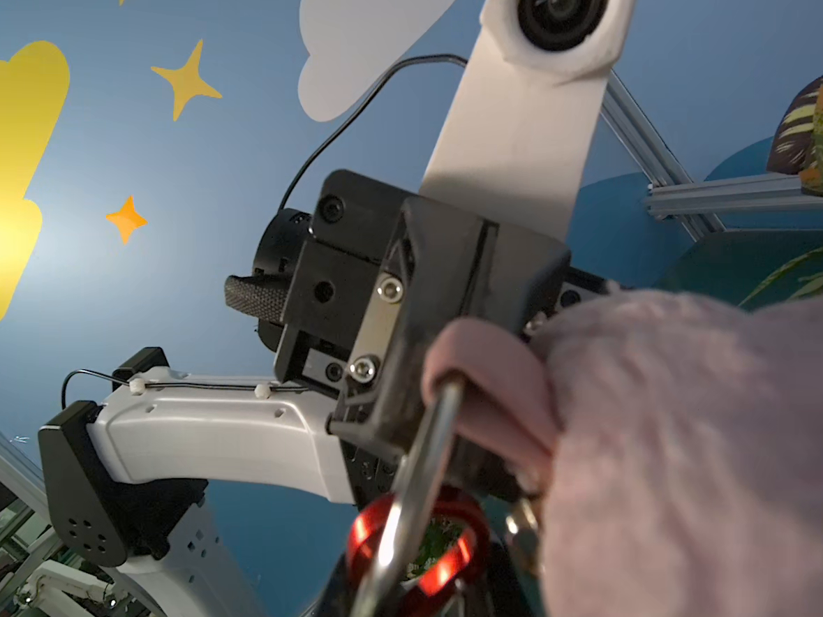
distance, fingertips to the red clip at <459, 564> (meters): 0.017
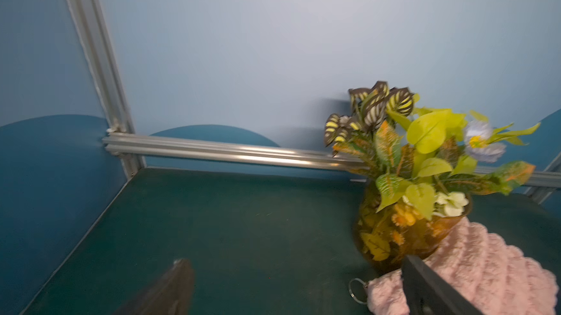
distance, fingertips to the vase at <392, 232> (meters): 0.327
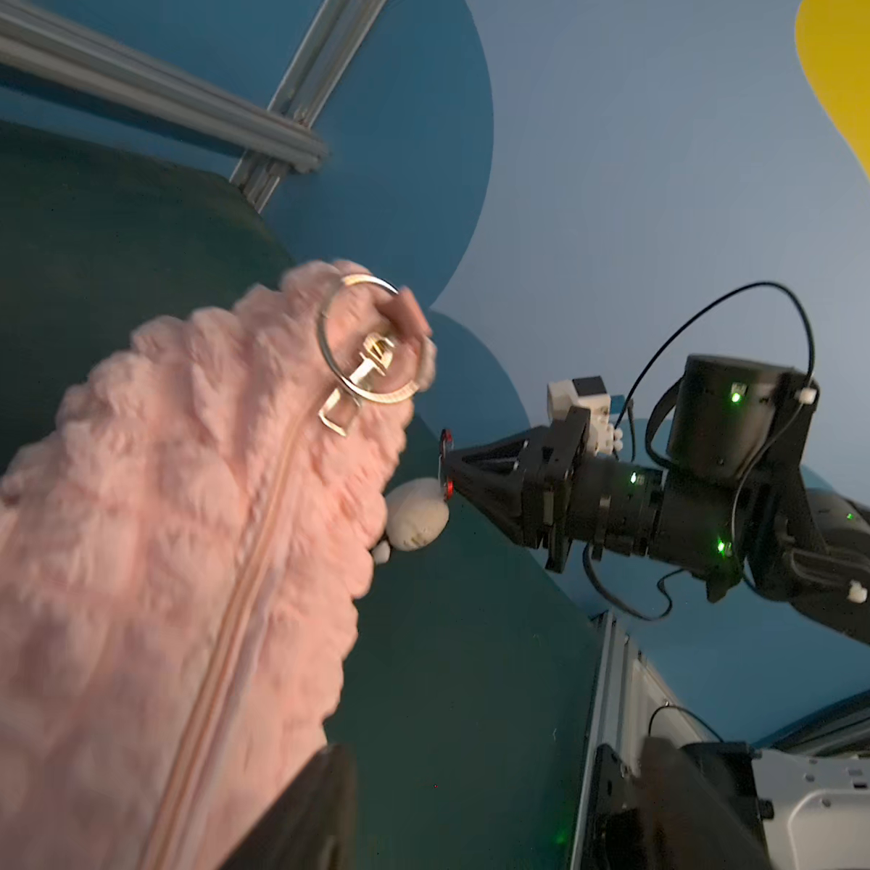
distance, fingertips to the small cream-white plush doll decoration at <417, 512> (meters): 0.258
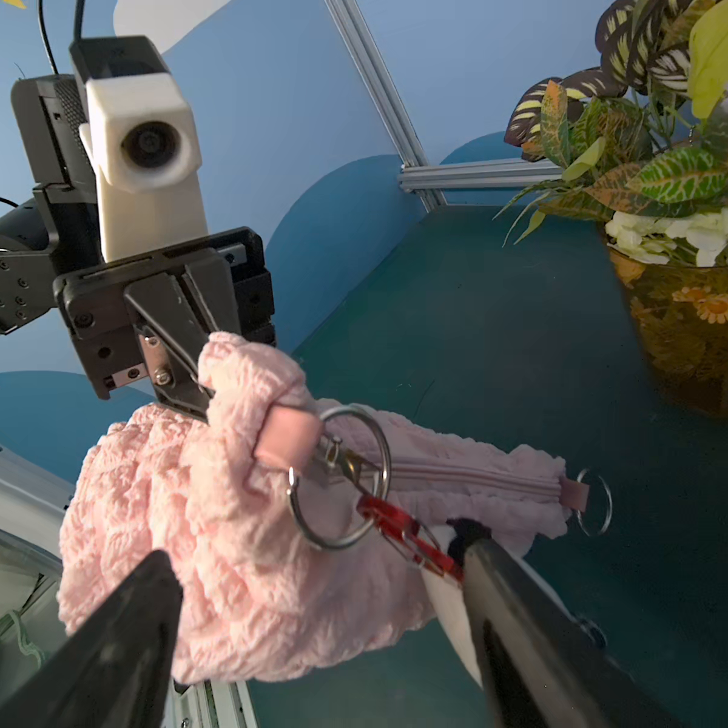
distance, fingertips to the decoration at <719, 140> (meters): 0.301
